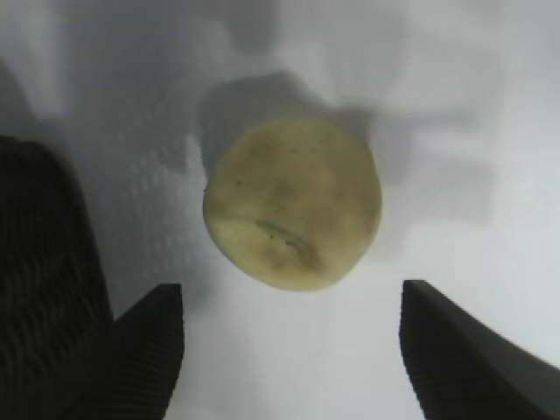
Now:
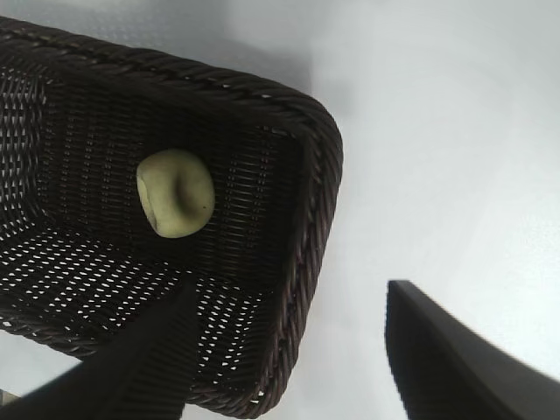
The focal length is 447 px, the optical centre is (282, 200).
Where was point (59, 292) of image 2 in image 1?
out of view
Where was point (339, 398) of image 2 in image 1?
out of view
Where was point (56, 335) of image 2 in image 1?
out of view
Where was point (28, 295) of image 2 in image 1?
out of view
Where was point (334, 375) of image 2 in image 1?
out of view
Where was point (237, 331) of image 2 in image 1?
out of view
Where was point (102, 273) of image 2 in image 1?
out of view
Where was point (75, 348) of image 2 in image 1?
out of view
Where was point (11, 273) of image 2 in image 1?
out of view
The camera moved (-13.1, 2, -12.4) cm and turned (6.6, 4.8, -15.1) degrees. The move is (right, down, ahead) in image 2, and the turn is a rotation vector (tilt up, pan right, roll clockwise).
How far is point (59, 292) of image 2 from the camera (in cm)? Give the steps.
Same point in image 1: out of view, so can't triangulate
Estimated depth ≈ 31.8 cm
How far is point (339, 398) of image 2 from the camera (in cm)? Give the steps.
Same point in image 1: out of view, so can't triangulate
Estimated depth ≈ 34.9 cm
